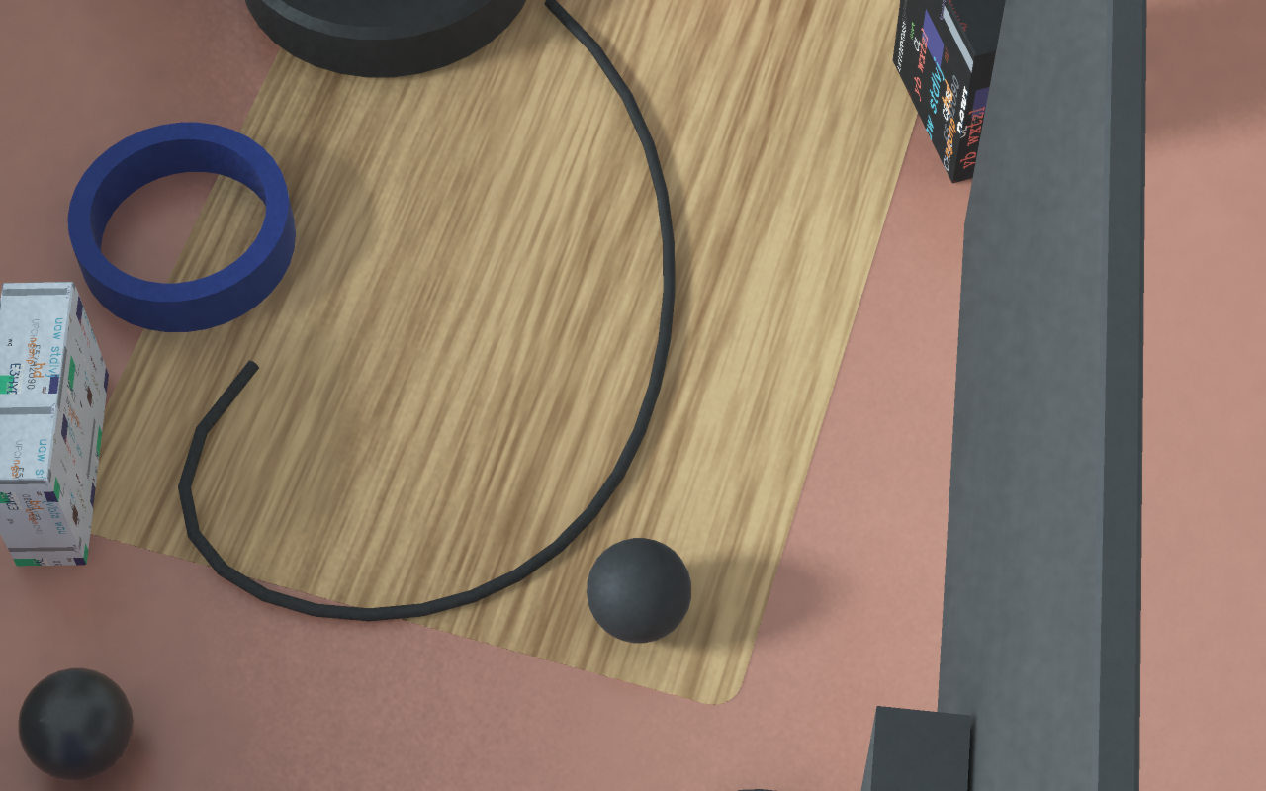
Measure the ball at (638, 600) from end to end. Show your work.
Actual size: about 4.0 cm
Endpoints: (638, 538), (638, 642)
Size in pixels = 642 - 538 = 104 px
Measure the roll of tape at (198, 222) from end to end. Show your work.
Actual size: about 9.3 cm
Endpoints: (76, 257), (288, 197)
Size in pixels = sqrt((288 - 76)^2 + (257 - 197)^2) = 220 px
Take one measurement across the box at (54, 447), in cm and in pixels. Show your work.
Actual size: about 11.4 cm
Endpoints: (54, 282), (54, 565)
Size in pixels = 565 - 282 = 283 px
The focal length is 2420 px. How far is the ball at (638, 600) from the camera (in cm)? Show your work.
Distance from the camera = focal length * actual size / size in pixels = 2420 * 4.0 / 104 = 93.1 cm
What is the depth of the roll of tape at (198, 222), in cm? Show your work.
Distance from the camera = focal length * actual size / size in pixels = 2420 * 9.3 / 220 = 102.3 cm
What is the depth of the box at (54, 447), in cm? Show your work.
Distance from the camera = focal length * actual size / size in pixels = 2420 * 11.4 / 283 = 97.5 cm
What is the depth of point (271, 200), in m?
1.043
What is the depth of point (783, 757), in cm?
93.4
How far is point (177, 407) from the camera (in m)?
1.018
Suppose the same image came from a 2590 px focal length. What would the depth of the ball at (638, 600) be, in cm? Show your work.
Distance from the camera = focal length * actual size / size in pixels = 2590 * 4.0 / 104 = 99.6 cm
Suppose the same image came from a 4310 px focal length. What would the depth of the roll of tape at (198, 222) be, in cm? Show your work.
Distance from the camera = focal length * actual size / size in pixels = 4310 * 9.3 / 220 = 182.2 cm
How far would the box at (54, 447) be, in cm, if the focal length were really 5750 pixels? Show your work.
Distance from the camera = focal length * actual size / size in pixels = 5750 * 11.4 / 283 = 231.6 cm
